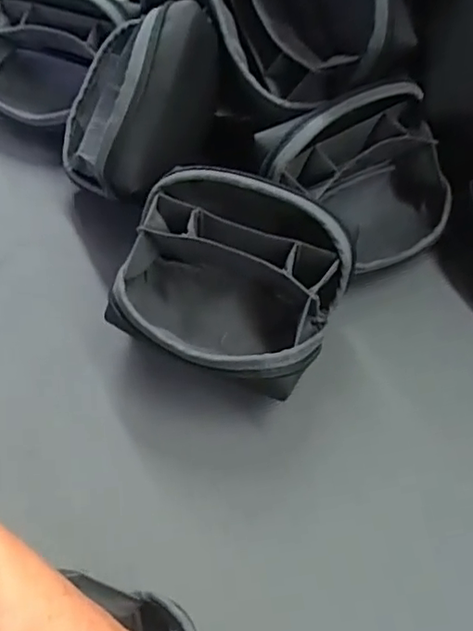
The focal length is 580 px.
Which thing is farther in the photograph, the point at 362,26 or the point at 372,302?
the point at 372,302

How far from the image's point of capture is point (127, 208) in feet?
1.948

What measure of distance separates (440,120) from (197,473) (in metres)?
0.372

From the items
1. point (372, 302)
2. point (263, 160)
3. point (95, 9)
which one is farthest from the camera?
point (95, 9)

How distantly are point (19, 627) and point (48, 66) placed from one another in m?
0.657

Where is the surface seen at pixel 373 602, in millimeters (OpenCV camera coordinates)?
(119, 252, 484)

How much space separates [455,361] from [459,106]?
216mm

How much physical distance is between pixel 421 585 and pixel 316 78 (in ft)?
1.417

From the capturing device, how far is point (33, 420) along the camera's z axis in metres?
0.455

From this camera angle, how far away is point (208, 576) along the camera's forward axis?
480 mm

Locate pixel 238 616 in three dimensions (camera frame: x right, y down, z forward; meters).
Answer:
(0.002, 0.264, 0.476)

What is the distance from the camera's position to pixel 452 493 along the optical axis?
0.499 meters

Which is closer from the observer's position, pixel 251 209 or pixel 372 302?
pixel 251 209

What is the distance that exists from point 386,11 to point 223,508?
0.403m

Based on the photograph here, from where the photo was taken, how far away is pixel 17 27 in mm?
670

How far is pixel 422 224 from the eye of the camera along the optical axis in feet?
1.960

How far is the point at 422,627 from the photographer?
47.5 cm

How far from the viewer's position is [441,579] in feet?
1.596

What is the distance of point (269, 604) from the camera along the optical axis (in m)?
0.481

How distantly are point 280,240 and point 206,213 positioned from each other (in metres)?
0.061

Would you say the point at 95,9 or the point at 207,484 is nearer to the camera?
the point at 207,484

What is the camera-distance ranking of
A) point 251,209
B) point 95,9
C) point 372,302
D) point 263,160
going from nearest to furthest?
point 251,209 < point 263,160 < point 372,302 < point 95,9

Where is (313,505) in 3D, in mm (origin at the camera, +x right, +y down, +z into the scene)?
(67, 168, 496)
